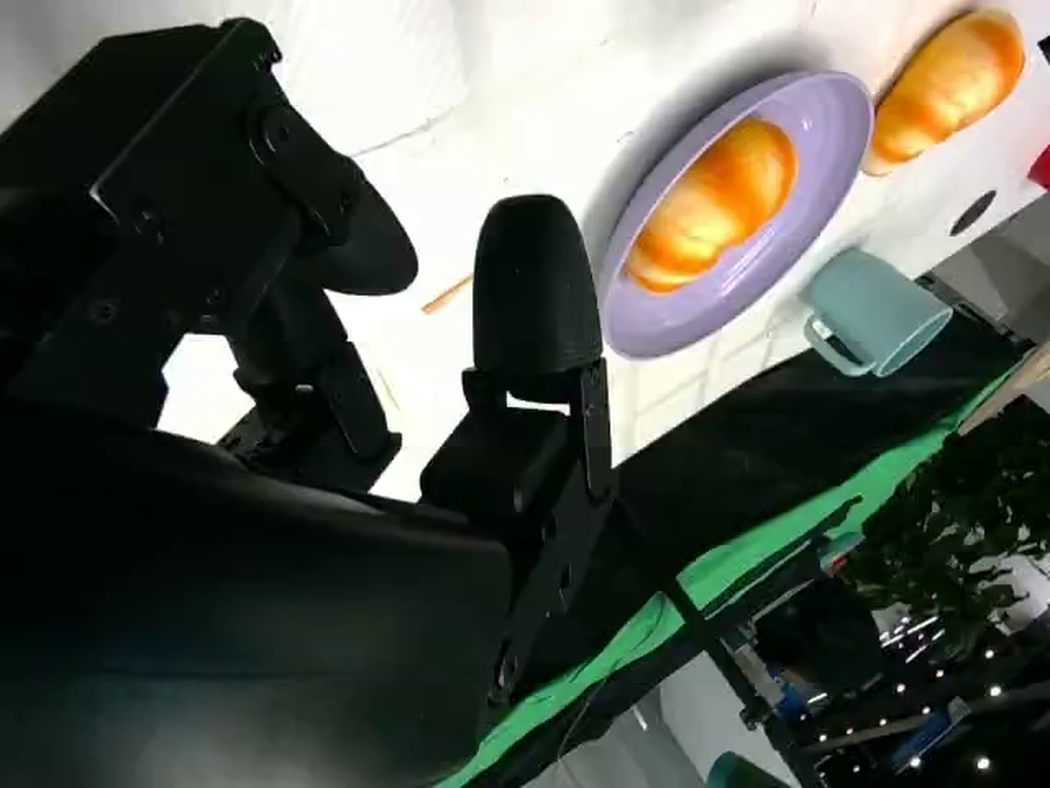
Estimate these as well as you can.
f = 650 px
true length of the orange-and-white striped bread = 0.103m.
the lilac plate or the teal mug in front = The lilac plate.
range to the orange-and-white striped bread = 0.312m.
